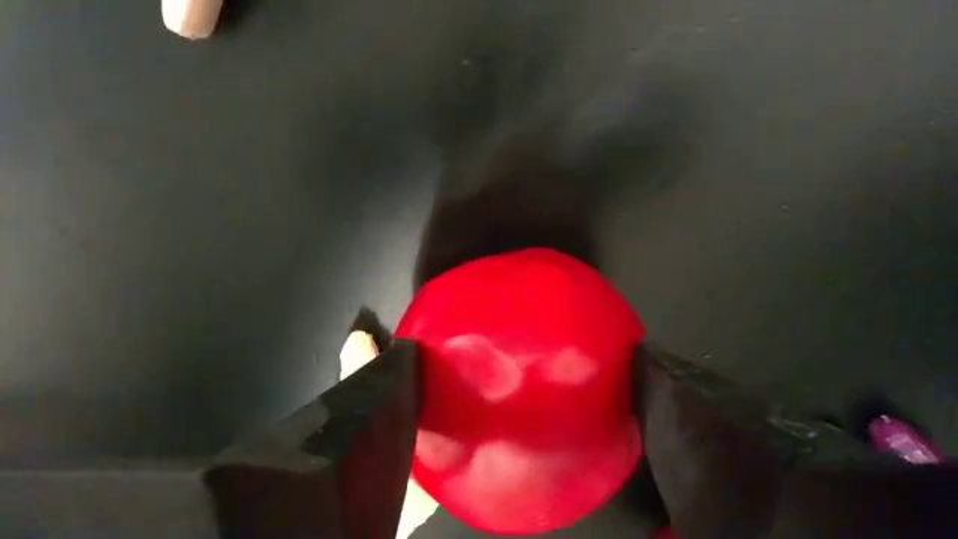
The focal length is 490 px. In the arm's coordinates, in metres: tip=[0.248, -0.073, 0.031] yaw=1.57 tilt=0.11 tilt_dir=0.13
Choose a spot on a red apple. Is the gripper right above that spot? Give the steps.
Red apple: at (520, 388)
Spot straight below the gripper: (528, 358)
Gap right in the picture: about -0.003 m
Gap up in the picture: about 0.001 m
Picture right, in the arm's axes = (cos(yaw), sin(yaw)) = (cos(1.57), sin(1.57)) = (0.001, 1.000)
Picture up, in the arm's axes = (-sin(yaw), cos(yaw)) = (-1.000, 0.001)
Move = gap right * picture right + gap up * picture up = -0.003 * (0.001, 1.000) + 0.001 * (-1.000, 0.001) = (-0.001, -0.003) m
New position = tip + move = (0.248, -0.073) + (-0.001, -0.003) = (0.247, -0.076) m
Length of the move = sqrt((-0.001)^2 + (-0.003)^2) = 0.003 m
Lined up (within 0.02 m)? 0.003 < 0.02, so yes
